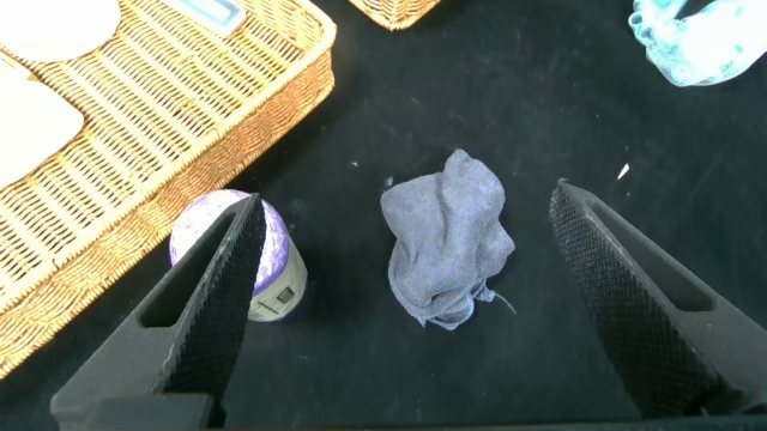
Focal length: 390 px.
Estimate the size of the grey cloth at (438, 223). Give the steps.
True size ≈ 11.3 cm
Opposite edges: (413, 180), (483, 300)
Apparent size = √((483 - 413)² + (300 - 180)²) = 139 px
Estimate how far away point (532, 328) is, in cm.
31.0
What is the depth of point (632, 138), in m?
0.39
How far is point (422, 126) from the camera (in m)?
0.37
